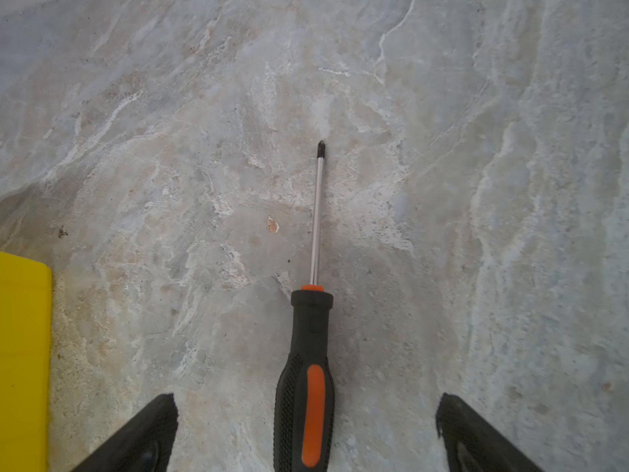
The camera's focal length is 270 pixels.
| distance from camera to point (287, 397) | 12.7 cm |
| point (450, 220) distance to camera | 17.0 cm |
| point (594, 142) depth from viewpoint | 17.2 cm |
